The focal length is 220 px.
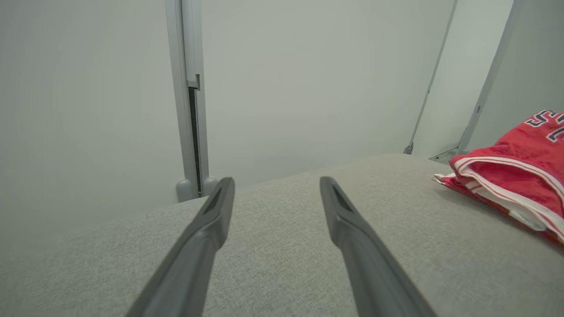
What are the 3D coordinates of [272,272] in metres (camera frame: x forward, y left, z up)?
(0.190, 0.009, -0.093)

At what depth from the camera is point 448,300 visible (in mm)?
176

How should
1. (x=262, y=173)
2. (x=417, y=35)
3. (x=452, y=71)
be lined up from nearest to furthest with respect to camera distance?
(x=262, y=173) → (x=417, y=35) → (x=452, y=71)

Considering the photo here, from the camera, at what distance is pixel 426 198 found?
13.70 inches

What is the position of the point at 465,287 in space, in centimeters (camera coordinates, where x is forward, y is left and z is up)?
(19.0, -16.8, -11.0)

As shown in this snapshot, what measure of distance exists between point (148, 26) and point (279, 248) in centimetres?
49.4

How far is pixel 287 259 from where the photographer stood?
20.5 cm

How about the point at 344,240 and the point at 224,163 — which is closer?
the point at 344,240

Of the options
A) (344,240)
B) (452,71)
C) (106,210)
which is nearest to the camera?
(344,240)

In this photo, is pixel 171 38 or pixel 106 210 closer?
pixel 171 38

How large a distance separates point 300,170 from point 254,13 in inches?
19.48

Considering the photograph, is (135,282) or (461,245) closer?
(135,282)

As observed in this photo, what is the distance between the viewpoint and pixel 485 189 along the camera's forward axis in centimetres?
29.1

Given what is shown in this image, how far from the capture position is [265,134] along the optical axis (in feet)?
2.140

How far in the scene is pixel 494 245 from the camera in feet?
0.819

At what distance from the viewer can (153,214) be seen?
10.66 inches

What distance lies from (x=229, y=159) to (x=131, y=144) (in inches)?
9.38

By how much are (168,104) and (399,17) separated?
830mm

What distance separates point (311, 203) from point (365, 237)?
9.23 inches

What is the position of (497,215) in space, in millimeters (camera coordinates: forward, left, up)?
(317, -330, -73)

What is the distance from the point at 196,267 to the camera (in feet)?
0.211

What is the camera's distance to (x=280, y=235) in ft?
0.774

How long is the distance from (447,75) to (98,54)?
1.268 meters
